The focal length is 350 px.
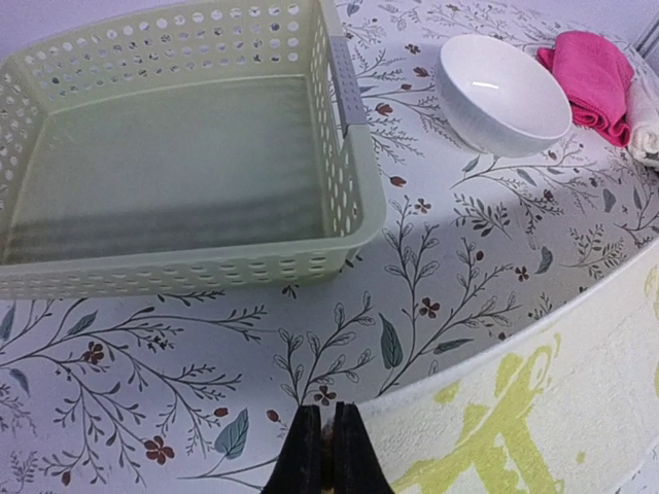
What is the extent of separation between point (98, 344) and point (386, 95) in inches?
11.88

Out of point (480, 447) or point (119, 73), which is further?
point (119, 73)

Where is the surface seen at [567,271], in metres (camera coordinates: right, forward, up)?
(0.197, 0.239, -0.023)

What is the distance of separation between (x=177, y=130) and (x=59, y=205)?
11.7 cm

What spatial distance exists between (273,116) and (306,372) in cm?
19.3

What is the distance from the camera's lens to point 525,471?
176 millimetres

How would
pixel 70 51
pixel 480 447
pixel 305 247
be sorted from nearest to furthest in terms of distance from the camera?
pixel 305 247 < pixel 480 447 < pixel 70 51

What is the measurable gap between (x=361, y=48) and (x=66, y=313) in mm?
349

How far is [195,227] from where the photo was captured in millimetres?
227

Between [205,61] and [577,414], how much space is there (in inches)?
16.11

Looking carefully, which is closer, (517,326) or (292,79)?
(517,326)

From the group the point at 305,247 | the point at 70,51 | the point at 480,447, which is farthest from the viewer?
the point at 70,51

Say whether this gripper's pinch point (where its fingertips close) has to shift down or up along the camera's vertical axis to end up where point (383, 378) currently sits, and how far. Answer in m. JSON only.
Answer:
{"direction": "down", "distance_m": 0.031}

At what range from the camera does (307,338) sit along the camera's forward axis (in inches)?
8.16

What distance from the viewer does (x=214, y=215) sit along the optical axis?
23.1cm

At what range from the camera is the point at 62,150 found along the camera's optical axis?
0.801 feet

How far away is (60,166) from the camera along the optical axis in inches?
9.37

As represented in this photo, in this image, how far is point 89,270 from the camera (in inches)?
5.11

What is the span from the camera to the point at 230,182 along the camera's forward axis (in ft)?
0.794

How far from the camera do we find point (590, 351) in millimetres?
218

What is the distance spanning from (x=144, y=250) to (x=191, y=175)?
6.5cm

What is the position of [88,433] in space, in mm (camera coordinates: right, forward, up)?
(-154, 167, -124)

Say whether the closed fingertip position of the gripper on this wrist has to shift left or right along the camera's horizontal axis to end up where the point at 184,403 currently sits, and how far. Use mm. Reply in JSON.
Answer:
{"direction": "left", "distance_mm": 85}

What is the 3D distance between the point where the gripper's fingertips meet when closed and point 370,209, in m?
0.088

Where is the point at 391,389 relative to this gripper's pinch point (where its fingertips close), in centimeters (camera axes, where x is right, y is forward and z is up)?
(4.0, 10.5, -3.8)

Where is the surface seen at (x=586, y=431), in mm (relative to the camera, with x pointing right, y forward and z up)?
(196, 187, -143)
